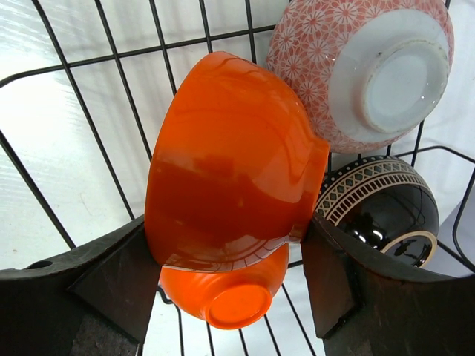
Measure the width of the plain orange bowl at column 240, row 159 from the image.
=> About 6.4 centimetres
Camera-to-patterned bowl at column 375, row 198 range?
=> About 21.3 centimetres
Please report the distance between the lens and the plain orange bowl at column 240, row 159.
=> About 9.8 centimetres
